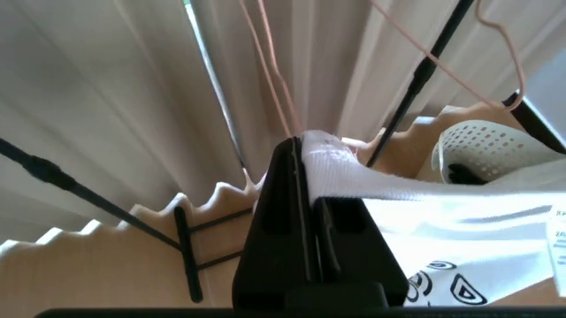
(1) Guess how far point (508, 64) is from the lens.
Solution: approximately 1.186m
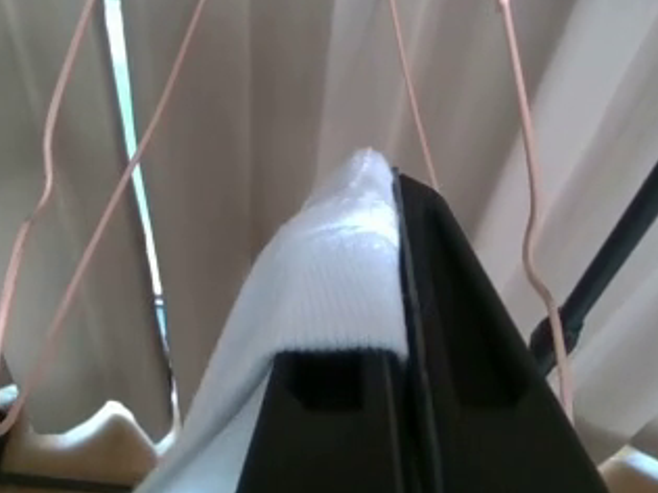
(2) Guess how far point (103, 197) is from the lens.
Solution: approximately 0.787m
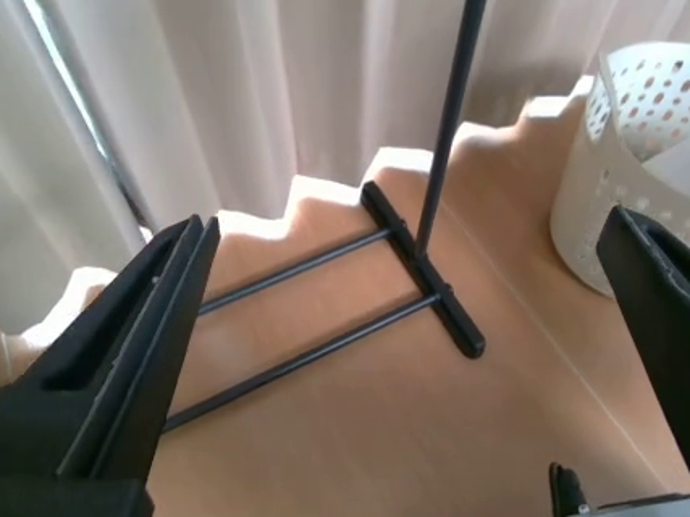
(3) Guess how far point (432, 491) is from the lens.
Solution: approximately 0.787m
